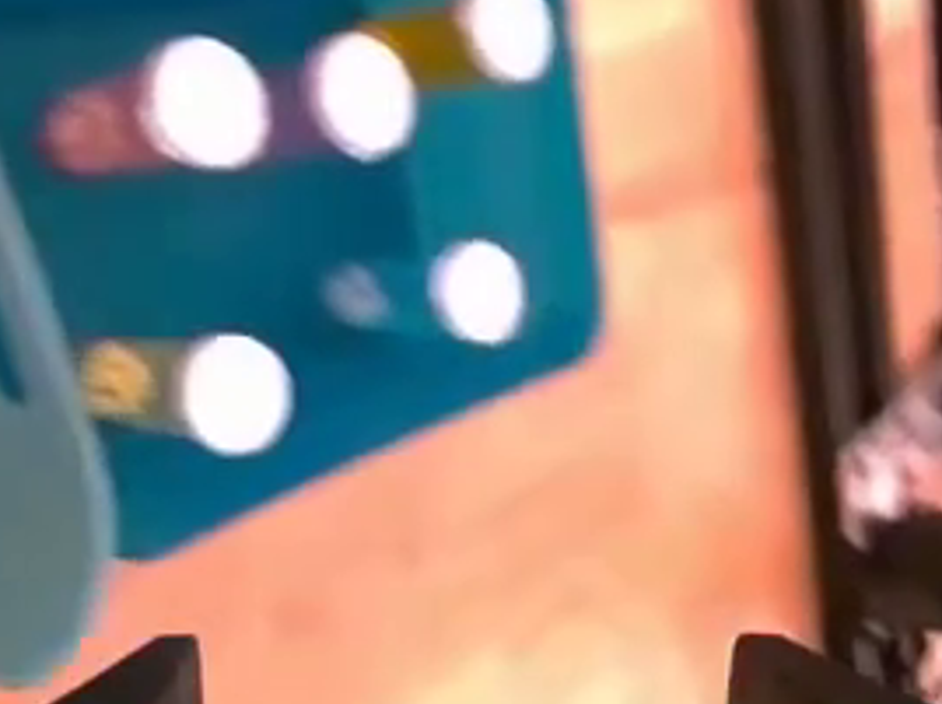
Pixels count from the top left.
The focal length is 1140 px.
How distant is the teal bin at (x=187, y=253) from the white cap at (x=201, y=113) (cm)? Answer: 7.9 centimetres
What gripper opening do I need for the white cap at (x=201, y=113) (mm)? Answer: 28 millimetres
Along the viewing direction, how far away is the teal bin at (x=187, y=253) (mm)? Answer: 316 millimetres
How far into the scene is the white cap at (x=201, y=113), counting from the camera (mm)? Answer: 241 millimetres
